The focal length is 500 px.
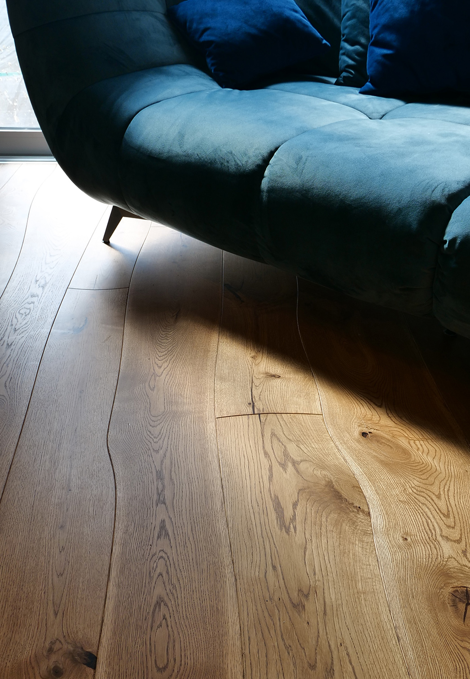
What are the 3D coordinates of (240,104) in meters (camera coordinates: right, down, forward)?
(0.01, -0.55, 1.17)

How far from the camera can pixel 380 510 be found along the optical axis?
2.50 feet

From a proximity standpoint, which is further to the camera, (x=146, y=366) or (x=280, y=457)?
(x=146, y=366)

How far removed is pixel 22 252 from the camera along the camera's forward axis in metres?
1.52

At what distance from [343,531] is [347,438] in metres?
0.19

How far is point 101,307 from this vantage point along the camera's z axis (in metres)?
1.26

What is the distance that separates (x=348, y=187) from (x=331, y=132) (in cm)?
19

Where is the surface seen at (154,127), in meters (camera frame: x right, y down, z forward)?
(-0.18, -0.49, 1.14)

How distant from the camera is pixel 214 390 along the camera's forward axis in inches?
39.3

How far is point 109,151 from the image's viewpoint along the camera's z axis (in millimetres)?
1220

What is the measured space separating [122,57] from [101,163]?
0.32 metres

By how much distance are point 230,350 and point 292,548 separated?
0.50 m

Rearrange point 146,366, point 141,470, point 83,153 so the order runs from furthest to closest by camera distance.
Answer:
point 83,153 > point 146,366 > point 141,470

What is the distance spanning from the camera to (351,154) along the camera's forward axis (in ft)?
2.97

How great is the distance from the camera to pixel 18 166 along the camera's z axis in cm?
223

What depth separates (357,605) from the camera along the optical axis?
644 mm

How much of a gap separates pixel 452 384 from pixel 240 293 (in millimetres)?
577

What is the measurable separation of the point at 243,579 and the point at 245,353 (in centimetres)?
52

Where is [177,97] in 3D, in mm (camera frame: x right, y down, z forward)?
(-144, -602, 1242)

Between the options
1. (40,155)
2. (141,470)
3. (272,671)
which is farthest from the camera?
(40,155)

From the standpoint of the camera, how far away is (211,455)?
858 millimetres

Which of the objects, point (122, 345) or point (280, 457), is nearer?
point (280, 457)

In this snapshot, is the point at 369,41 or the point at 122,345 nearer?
the point at 122,345
